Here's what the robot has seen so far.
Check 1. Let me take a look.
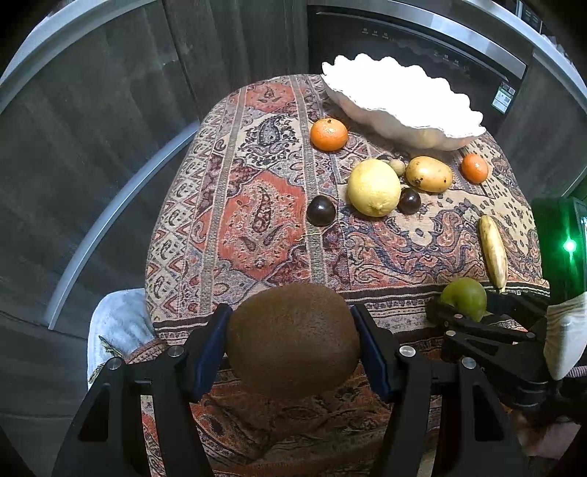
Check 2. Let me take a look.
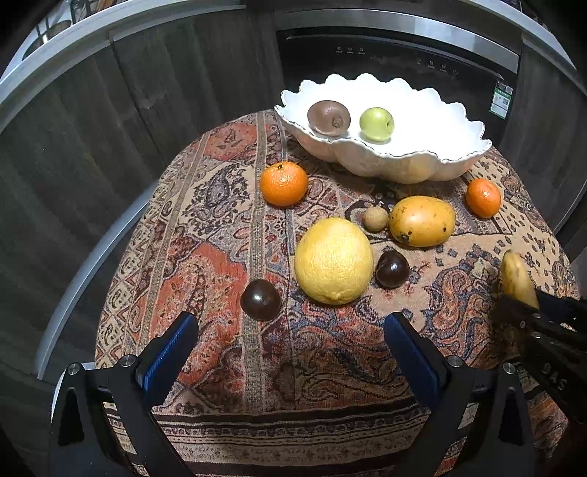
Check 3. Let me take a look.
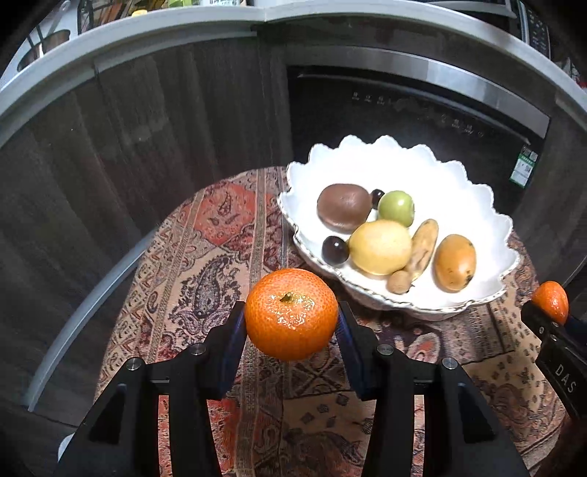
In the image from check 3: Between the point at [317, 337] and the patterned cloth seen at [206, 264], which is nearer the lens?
the point at [317, 337]
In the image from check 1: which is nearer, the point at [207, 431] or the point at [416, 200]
the point at [207, 431]
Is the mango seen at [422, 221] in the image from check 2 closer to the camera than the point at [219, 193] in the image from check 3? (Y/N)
Y
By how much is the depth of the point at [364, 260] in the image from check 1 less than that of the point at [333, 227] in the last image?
0.052 m
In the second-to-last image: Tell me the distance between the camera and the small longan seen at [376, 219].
approximately 0.187 m
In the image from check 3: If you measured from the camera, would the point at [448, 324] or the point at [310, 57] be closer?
the point at [448, 324]
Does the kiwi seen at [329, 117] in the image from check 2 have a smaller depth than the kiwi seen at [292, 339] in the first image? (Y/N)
N
